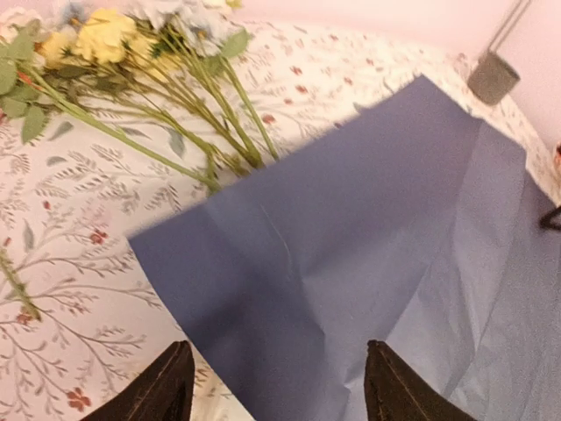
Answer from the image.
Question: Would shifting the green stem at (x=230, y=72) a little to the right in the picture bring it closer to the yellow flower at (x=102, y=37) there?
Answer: no

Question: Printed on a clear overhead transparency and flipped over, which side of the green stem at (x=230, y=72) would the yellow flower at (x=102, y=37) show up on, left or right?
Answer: right

